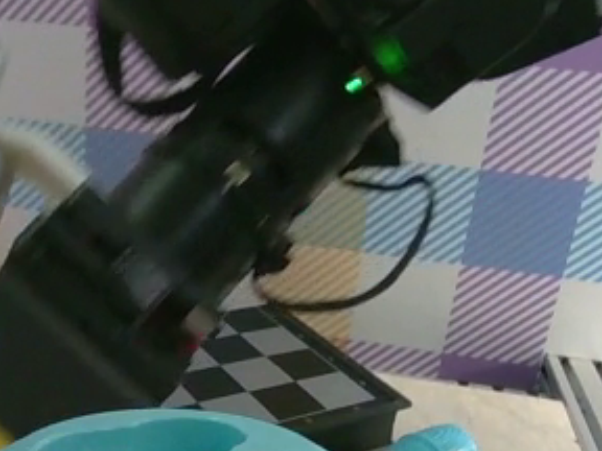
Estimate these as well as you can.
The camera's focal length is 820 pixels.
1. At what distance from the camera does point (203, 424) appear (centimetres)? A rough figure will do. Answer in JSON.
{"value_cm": 9}
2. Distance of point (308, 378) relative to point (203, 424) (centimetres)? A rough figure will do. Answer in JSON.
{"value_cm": 51}
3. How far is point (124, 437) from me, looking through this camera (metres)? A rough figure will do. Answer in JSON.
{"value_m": 0.09}
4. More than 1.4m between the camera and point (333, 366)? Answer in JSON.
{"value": false}
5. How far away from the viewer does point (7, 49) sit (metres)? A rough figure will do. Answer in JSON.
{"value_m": 0.73}
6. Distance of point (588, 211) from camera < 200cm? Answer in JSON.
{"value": true}
